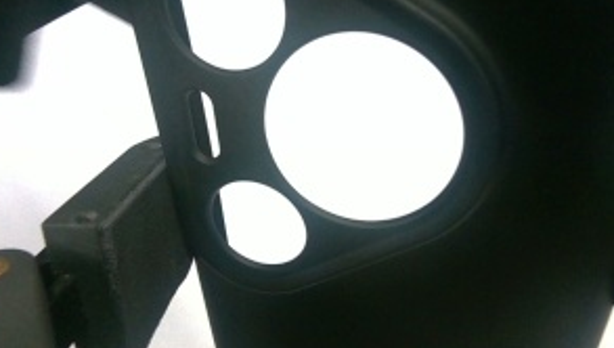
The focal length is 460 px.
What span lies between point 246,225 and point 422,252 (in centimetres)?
17.1

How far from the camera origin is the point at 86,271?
0.074m

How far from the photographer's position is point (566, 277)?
0.075m

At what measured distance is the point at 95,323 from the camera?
7.7 cm

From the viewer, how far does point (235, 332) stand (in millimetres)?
95

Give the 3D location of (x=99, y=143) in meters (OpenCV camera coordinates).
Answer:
(-0.132, -0.020, 0.302)

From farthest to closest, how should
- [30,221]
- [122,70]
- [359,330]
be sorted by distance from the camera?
[122,70]
[30,221]
[359,330]

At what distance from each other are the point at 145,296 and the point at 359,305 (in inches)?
1.50

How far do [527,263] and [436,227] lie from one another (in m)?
0.017

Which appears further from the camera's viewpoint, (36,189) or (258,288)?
(36,189)

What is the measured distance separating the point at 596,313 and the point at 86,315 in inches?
3.43

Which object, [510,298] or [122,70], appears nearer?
[510,298]

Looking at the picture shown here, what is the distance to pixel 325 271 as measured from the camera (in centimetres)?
8.4

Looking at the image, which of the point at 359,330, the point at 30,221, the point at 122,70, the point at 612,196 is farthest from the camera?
the point at 122,70

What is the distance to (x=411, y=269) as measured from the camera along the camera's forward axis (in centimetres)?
8.0

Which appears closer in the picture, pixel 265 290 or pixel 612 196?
pixel 612 196

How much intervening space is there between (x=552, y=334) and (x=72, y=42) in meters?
0.404

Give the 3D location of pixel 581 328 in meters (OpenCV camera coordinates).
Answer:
(0.050, 0.028, 0.079)

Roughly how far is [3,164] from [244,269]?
28.8cm

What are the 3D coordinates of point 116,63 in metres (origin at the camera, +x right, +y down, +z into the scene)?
(-0.142, -0.083, 0.351)

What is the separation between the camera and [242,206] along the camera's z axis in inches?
9.73

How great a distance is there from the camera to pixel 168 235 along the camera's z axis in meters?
0.088

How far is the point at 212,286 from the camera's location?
0.093 m
